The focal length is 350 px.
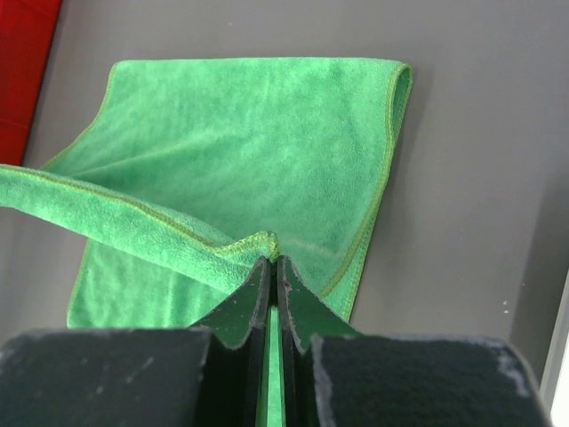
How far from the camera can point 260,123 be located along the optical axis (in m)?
0.29

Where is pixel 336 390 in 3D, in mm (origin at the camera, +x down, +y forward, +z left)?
(15, 31, -5)

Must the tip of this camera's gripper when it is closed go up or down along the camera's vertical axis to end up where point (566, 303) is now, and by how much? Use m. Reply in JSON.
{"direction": "down", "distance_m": 0.028}

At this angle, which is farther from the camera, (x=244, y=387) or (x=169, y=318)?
(x=169, y=318)

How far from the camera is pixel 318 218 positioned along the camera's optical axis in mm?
258

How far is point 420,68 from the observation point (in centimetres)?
24.4

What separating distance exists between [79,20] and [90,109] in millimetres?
129

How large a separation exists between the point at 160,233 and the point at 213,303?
122mm

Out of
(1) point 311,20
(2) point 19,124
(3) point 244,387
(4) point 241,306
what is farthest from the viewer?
(2) point 19,124

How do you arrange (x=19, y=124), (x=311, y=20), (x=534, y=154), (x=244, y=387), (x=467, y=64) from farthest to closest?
(x=19, y=124)
(x=311, y=20)
(x=467, y=64)
(x=534, y=154)
(x=244, y=387)

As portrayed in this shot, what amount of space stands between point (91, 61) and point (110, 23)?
50 millimetres

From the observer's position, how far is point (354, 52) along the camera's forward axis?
0.876ft

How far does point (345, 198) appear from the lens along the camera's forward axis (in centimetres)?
25.2

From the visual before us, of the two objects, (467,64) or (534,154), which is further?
(467,64)

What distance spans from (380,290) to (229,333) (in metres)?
0.19

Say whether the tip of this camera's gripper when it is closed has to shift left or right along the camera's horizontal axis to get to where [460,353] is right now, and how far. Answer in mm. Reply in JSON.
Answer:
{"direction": "right", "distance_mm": 20}

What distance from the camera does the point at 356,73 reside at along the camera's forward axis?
0.26 m

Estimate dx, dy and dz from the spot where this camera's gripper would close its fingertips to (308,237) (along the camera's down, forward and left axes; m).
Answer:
(-0.004, 0.108, -0.022)

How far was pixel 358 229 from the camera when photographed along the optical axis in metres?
0.24

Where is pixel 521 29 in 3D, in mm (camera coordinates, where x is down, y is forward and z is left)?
(-119, 219, -151)

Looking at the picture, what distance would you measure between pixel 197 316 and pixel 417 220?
196mm

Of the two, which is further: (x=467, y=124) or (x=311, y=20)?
(x=311, y=20)

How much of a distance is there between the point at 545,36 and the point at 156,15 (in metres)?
0.36

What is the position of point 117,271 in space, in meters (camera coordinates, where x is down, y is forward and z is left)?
(0.056, 0.349, 0.168)

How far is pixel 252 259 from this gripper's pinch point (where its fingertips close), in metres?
0.01

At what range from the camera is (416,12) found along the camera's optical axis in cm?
24.9

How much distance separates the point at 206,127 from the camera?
31.6cm
